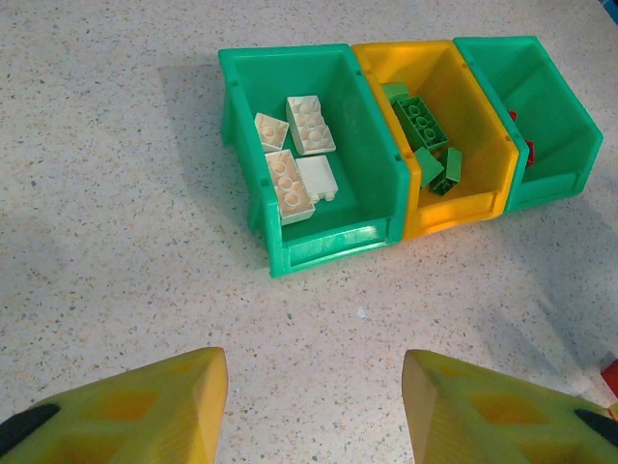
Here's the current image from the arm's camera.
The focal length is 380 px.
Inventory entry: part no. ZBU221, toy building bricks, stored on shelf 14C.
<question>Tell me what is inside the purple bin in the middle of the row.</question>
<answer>The middle bin is yellow-orange; it holds green bricks.</answer>
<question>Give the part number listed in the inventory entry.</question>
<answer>ZBU221</answer>
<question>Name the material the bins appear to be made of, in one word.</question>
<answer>Plastic</answer>
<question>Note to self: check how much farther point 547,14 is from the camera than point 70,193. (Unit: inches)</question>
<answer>11.8 inches</answer>
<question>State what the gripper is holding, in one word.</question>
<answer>Nothing</answer>
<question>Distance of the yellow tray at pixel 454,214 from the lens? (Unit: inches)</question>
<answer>13.5 inches</answer>
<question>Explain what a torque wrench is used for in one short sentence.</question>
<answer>It tightens a bolt or nut to a specific torque.</answer>
